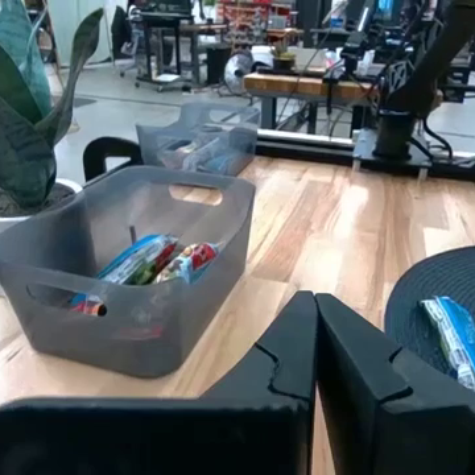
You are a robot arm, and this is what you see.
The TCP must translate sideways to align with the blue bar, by 12 centimeters to the right.
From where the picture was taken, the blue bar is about 30 centimeters away.
